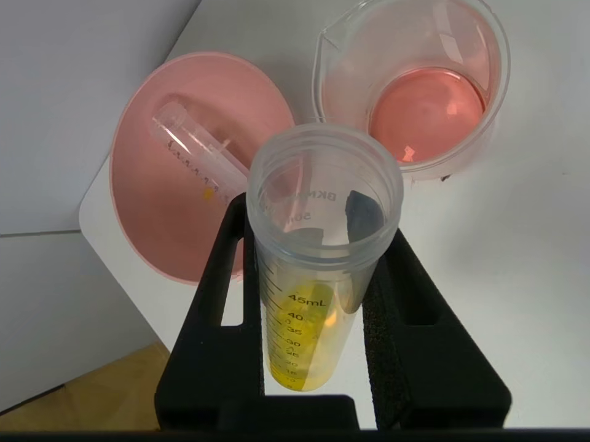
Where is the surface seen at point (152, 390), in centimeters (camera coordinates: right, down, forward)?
(-51.5, 61.1, 139.7)

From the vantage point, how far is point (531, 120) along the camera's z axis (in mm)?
246

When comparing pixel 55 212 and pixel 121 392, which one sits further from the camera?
pixel 121 392

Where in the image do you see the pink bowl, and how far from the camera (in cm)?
(160, 228), 29.5 cm

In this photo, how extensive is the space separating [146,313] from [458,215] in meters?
0.286

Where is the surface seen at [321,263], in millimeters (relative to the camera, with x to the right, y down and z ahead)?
(6, 9, 88)

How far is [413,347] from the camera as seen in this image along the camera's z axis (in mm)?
74

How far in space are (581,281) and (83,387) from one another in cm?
179.6

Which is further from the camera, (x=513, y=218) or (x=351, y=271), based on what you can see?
(x=513, y=218)

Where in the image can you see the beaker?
(418, 92)

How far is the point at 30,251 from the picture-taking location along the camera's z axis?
0.390m

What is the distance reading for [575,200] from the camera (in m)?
0.239

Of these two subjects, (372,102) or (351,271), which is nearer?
(351,271)

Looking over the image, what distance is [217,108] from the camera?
0.983 ft

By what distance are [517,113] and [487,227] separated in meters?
0.072

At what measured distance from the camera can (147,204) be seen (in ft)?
0.973

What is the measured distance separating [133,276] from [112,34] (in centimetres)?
21.5

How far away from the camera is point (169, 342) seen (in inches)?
14.29

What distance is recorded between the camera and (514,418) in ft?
0.844
